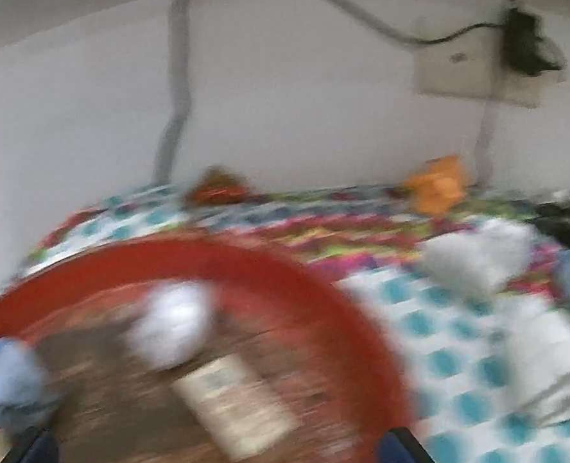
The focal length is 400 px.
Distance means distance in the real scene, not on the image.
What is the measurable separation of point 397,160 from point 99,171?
1.119 ft

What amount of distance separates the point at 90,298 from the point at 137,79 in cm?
23.1

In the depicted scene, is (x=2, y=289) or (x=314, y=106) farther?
(x=2, y=289)

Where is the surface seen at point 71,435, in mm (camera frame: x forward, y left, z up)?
(190, 128, -120)

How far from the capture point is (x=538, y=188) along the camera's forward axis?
1.534 feet

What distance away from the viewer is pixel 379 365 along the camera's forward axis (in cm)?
20.2

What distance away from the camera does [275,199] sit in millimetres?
435

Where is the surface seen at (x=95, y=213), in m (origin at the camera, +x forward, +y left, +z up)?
(0.378, 0.194, 0.025)

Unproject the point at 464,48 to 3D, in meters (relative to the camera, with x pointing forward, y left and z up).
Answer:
(0.370, -0.200, 0.208)

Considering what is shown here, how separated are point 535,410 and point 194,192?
0.375 metres

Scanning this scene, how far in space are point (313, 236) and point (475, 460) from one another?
239 millimetres

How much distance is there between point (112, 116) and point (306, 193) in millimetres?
229

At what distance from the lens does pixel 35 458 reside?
0.230ft

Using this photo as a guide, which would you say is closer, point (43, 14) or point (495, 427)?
point (495, 427)

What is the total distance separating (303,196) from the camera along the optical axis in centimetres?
43.7

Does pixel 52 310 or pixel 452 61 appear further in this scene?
pixel 452 61

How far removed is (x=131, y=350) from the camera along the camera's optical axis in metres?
0.252

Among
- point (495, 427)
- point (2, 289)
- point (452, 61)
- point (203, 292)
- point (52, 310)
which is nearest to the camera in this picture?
point (495, 427)

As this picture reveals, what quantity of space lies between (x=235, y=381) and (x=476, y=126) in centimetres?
40.3

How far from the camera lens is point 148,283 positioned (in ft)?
1.030

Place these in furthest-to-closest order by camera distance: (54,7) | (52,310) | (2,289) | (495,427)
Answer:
1. (2,289)
2. (54,7)
3. (52,310)
4. (495,427)

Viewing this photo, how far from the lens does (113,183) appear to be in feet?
1.416

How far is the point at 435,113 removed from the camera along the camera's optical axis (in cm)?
41.7
